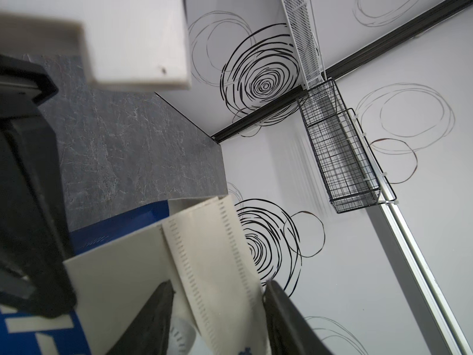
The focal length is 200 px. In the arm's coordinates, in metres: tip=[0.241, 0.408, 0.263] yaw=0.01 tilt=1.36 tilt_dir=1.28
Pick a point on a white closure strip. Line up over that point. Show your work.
White closure strip: pixel (216, 268)
Going straight down, the gripper lands at: (220, 290)
Gap right in the image ≈ -0.014 m
Gap up in the image ≈ 0.004 m
Image right, in the arm's axes = (cos(yaw), sin(yaw)) = (cos(0.01), sin(0.01)) = (1.000, 0.010)
Image up, in the arm's axes = (-sin(yaw), cos(yaw)) = (-0.010, 1.000)
Move = gap right × image right + gap up × image up = -0.014 × (1.000, 0.010) + 0.004 × (-0.010, 1.000) = (-0.014, 0.004) m
New position = tip + move = (0.241, 0.408) + (-0.014, 0.004) = (0.227, 0.412) m
Length of the move = √((-0.014)² + 0.004²) = 0.015 m
Lined up before the move (within 0.02 m)? 0.015 < 0.02, so yes
